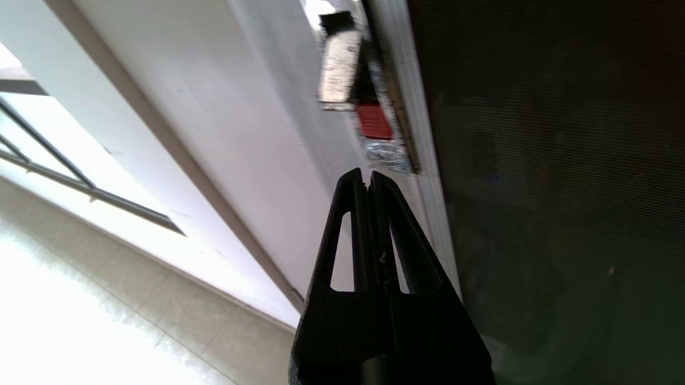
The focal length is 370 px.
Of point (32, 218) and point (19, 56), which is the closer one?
point (19, 56)

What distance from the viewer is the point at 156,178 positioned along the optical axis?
1025mm

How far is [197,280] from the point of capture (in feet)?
6.667

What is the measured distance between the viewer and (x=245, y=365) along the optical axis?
163.8 cm

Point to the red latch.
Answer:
(374, 122)

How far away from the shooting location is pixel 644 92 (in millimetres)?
254

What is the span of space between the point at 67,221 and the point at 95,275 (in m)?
0.912

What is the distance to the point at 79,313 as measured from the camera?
2.213 metres

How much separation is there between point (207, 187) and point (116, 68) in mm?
328

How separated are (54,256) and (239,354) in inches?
77.59

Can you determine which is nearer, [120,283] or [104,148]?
[104,148]

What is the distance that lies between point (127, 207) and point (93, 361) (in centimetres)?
88.2

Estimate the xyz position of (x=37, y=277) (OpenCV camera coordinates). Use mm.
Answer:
(-2188, 610, 2609)

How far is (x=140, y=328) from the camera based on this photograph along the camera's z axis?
197.9 centimetres

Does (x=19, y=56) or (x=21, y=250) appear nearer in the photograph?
(x=19, y=56)

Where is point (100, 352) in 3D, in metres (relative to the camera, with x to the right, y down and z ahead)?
(-1.301, 0.859, 1.960)

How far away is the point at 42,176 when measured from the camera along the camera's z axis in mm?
2471

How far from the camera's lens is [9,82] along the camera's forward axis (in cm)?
131.2
